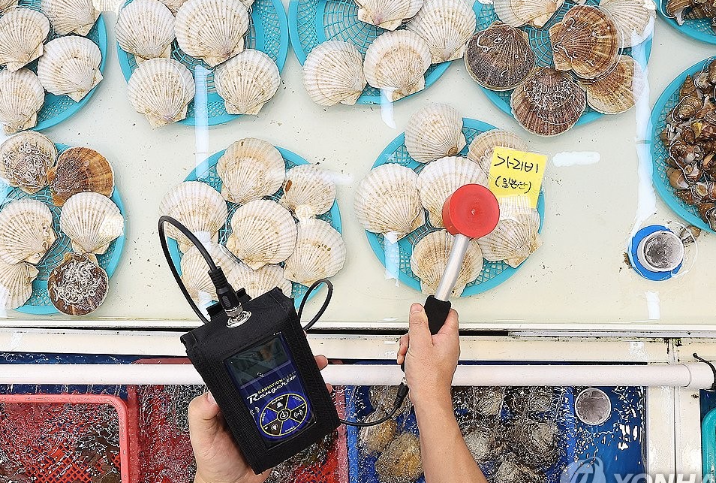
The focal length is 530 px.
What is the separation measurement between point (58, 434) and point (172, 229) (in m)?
0.60

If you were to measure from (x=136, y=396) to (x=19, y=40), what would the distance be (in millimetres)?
810

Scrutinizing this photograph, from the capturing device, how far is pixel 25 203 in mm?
1160

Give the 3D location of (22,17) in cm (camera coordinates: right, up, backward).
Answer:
(-70, 47, -114)

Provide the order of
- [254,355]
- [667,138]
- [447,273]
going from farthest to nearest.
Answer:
[667,138] → [447,273] → [254,355]

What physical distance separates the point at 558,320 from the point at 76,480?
45.7 inches

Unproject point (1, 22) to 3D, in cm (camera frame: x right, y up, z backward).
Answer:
(-74, 45, -114)

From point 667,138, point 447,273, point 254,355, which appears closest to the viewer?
point 254,355

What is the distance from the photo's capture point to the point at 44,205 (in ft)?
3.84

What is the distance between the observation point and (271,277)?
1126 mm

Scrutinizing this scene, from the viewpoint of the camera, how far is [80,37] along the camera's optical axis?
115cm

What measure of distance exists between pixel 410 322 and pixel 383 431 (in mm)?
480

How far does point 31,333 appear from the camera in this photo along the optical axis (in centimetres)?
120

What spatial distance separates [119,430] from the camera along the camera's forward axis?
124 cm

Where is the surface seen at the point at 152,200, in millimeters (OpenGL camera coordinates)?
(-441, 90, -1176)

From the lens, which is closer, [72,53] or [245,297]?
[245,297]

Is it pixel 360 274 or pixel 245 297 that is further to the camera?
pixel 360 274

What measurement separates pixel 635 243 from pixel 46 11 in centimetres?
134

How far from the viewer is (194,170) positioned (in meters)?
1.15

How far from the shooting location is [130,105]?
1181 millimetres

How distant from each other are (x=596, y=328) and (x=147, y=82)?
1064mm

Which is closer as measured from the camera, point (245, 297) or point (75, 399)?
point (245, 297)

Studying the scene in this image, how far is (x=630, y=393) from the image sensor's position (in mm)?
1207
